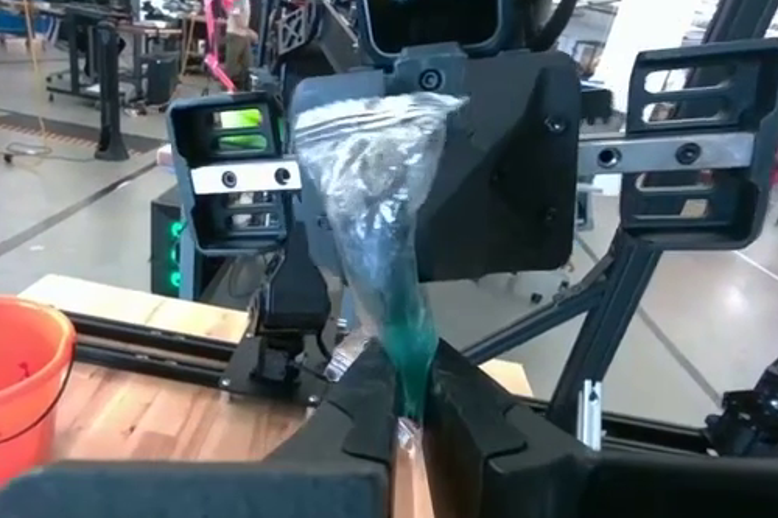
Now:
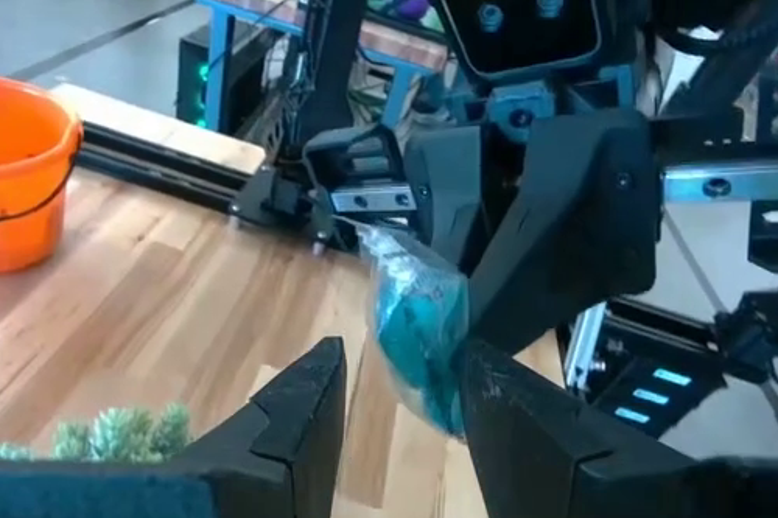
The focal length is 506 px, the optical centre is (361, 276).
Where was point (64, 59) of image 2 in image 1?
[41, 229]
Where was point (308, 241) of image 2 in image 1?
[301, 407]
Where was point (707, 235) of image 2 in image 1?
[675, 316]
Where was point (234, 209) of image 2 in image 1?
[224, 384]
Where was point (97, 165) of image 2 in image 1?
[84, 356]
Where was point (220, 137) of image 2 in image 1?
[200, 306]
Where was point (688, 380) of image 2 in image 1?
hidden
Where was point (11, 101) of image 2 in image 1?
[4, 317]
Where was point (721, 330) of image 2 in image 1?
[715, 434]
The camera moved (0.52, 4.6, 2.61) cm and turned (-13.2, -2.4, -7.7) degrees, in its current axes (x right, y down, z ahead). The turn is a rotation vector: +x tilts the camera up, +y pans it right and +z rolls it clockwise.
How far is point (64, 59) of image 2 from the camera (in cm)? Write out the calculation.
Same point in image 1: (41, 229)
Lens distortion: small
Corrected for the turn = (41, 229) rotated by (13.2, 2.4, 7.7) degrees = (70, 66)
Parallax in y = 66 - 59 = 7 px, too small to triangulate
Estimated depth ~ 269.4 cm
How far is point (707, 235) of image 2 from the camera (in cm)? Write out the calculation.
Same point in image 1: (675, 316)
Lens distortion: small
Corrected for the turn = (675, 316) rotated by (13.2, 2.4, 7.7) degrees = (704, 243)
Parallax in y = 243 - 235 = 8 px, too small to triangulate
Estimated depth ~ 304.5 cm
